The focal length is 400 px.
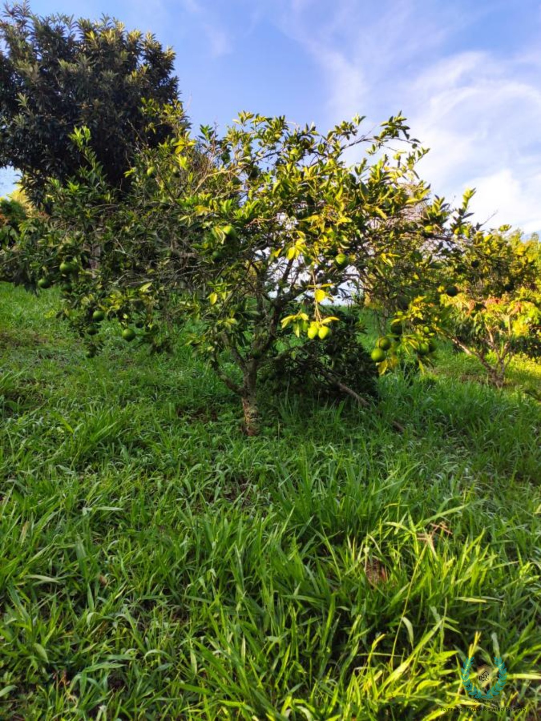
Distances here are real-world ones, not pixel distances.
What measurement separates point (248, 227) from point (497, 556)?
82.3 inches

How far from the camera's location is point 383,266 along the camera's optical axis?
7.96 feet

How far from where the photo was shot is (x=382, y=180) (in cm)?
246

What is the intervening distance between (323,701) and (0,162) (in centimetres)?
1097

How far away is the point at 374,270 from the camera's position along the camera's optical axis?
249 cm

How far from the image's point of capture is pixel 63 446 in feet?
8.09

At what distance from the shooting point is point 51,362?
12.9 ft

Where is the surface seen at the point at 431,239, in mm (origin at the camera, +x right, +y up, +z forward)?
(1061, 800, 2627)

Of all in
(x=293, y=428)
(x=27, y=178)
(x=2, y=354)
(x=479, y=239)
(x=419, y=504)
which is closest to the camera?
(x=419, y=504)

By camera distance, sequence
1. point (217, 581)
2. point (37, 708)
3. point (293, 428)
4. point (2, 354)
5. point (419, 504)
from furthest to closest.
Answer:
point (2, 354) > point (293, 428) > point (419, 504) > point (217, 581) > point (37, 708)

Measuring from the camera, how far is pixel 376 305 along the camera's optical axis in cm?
275

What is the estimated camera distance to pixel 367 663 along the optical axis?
4.44 ft

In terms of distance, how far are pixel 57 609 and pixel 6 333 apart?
419 centimetres

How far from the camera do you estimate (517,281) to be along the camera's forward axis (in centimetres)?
321

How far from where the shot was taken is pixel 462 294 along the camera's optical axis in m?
4.93

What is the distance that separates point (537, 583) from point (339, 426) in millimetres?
1559

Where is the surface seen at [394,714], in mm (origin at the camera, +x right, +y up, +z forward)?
(381, -1091, 1229)

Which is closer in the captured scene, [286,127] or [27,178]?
[286,127]

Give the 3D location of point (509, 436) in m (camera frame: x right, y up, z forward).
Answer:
(1.86, -0.60, 3.12)

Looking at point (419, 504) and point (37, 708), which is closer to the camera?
point (37, 708)

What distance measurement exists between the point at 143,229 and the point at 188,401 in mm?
1476

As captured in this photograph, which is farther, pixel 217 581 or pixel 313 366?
pixel 313 366

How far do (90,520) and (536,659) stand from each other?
193 centimetres
